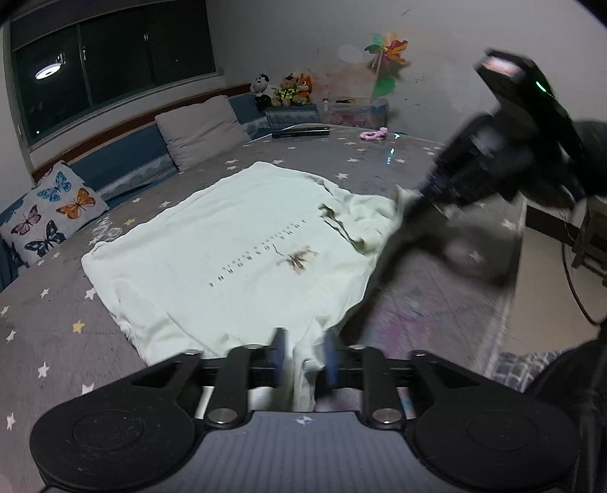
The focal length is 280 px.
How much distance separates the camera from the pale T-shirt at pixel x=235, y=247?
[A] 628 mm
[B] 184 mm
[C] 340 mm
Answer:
C
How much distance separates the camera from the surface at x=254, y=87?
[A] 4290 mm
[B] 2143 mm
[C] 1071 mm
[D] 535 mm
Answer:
B
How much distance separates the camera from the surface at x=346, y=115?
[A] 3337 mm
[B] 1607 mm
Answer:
B
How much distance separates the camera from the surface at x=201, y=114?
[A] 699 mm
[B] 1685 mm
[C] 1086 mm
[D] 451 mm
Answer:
B
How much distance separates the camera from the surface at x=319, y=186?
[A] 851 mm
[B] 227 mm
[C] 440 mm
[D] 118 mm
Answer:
C
